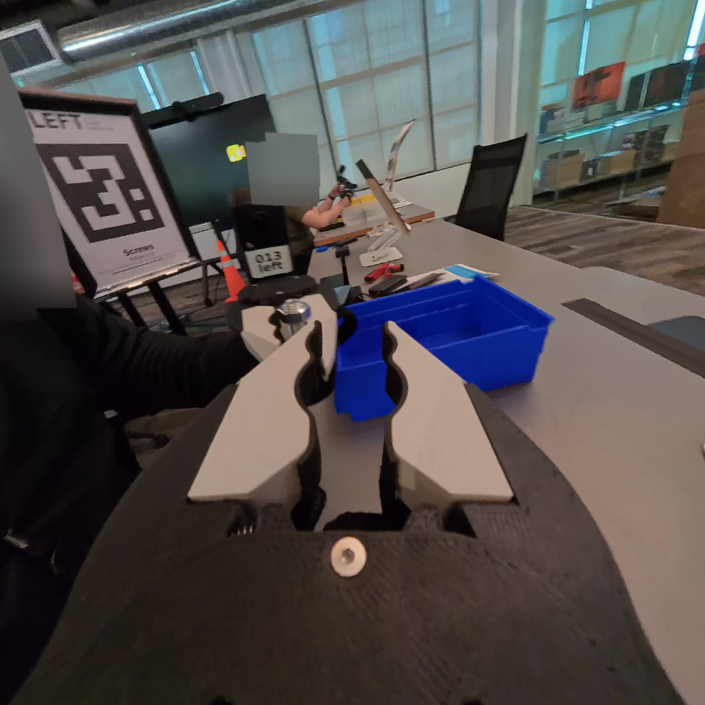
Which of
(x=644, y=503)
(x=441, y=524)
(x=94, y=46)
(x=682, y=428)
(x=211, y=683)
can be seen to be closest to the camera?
(x=211, y=683)

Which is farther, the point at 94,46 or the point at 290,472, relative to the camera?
the point at 94,46

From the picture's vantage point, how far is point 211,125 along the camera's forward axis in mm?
3015

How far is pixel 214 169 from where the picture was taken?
3.187 meters

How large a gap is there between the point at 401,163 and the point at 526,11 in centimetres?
208.5

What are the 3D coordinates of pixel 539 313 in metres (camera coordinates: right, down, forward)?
(0.240, -0.051, 0.381)

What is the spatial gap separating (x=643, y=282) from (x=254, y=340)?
765 millimetres

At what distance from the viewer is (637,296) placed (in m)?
0.552

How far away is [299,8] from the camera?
3.645m

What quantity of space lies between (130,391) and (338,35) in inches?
212.30

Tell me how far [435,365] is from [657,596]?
280mm

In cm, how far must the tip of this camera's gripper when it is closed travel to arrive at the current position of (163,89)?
563.8

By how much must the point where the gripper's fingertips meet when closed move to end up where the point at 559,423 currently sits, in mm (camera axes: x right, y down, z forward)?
(248, 101, 202)

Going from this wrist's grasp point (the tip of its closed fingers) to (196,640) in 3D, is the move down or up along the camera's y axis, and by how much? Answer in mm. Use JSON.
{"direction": "down", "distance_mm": 54}

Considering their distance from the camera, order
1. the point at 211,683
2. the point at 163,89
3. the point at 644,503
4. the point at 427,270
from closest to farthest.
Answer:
1. the point at 211,683
2. the point at 644,503
3. the point at 427,270
4. the point at 163,89

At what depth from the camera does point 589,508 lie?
27.1 cm

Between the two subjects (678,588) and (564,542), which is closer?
(564,542)

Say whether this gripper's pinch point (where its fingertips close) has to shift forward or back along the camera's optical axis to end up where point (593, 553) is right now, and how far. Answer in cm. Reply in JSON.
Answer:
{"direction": "back", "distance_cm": 9.9}

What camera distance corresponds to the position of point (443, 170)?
4.546 m

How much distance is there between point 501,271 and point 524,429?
0.596 meters

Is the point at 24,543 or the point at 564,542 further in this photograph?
the point at 24,543

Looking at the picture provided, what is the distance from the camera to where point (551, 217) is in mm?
3703

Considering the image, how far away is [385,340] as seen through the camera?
0.129 m

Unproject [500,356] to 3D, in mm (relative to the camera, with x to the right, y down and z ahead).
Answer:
(193, 5, 386)

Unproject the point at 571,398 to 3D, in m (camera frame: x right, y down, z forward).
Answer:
(0.284, 0.059, 0.383)

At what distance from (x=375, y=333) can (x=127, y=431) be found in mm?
1806

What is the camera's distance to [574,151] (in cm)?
416.2
